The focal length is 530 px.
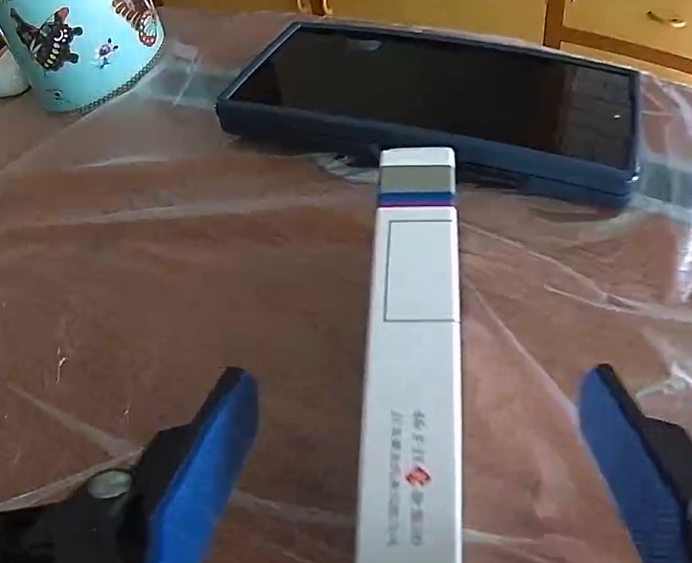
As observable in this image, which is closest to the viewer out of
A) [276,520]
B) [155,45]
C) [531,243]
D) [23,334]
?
[276,520]

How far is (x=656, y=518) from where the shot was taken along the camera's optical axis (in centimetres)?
6.9

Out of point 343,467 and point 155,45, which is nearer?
point 343,467

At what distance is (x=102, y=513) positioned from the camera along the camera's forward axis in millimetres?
71

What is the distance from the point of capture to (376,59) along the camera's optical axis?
0.20 meters

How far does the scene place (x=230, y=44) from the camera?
24.4cm

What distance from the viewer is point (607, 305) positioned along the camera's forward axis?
140mm

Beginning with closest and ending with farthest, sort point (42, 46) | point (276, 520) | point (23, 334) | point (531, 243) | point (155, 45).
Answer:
point (276, 520), point (531, 243), point (23, 334), point (42, 46), point (155, 45)

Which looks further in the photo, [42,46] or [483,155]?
[42,46]

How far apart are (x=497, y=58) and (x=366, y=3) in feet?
3.58

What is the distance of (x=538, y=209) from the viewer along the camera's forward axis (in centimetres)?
16.1

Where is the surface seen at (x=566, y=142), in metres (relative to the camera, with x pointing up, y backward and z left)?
(0.045, -0.156, -0.071)

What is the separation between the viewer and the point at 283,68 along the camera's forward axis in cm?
20.4

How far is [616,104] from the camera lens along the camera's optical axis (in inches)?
6.42

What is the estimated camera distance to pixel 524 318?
144mm

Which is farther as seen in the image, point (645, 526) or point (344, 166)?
point (344, 166)

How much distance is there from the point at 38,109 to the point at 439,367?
0.917 feet

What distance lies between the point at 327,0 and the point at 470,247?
3.946 ft

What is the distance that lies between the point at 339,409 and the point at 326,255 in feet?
0.17

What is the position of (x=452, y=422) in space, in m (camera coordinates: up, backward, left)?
(-0.024, -0.087, -0.018)

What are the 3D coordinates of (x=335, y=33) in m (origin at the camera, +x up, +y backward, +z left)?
(0.107, -0.212, 0.007)

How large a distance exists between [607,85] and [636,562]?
0.526 feet

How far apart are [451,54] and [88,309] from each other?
6.56 inches
